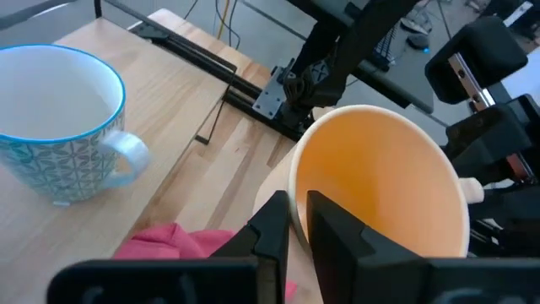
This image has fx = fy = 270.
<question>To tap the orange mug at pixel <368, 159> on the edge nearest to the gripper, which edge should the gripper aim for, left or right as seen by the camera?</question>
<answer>left</answer>
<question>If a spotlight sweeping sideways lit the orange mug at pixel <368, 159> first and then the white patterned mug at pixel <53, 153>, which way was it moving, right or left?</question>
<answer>left</answer>
